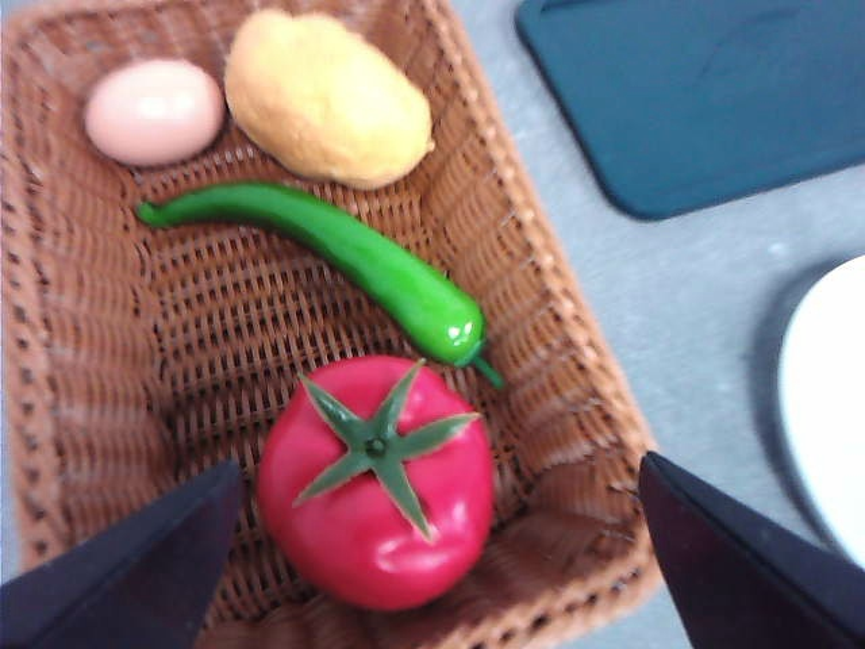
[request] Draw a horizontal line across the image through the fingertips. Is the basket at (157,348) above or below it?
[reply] above
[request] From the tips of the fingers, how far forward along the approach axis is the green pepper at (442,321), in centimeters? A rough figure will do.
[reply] about 13 centimeters
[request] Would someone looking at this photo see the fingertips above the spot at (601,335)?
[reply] no
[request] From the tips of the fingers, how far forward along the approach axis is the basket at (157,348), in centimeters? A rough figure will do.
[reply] about 13 centimeters
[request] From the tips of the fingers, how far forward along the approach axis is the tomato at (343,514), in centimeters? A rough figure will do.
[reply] about 4 centimeters
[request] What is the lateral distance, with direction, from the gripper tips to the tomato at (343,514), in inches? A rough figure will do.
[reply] left: 1 inch
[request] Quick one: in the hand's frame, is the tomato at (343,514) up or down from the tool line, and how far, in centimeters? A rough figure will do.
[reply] down: 4 centimeters
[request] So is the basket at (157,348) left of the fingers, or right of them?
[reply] left
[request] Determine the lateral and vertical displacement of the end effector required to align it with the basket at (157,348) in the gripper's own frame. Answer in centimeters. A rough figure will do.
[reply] left: 12 centimeters, down: 3 centimeters
